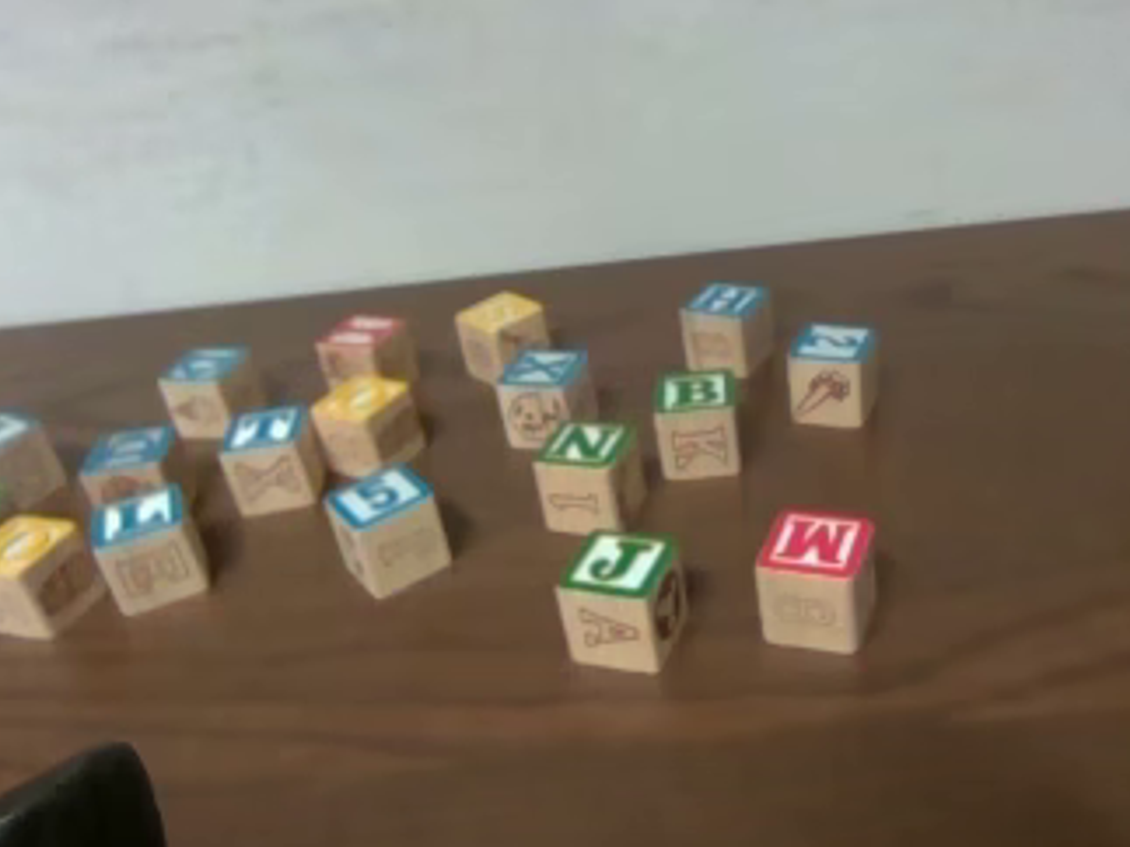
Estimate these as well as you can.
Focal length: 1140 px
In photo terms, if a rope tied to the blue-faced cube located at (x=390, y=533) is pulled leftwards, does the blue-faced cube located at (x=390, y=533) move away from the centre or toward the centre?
away from the centre
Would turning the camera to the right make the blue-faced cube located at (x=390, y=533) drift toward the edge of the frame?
yes
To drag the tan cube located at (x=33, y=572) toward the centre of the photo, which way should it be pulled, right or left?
right
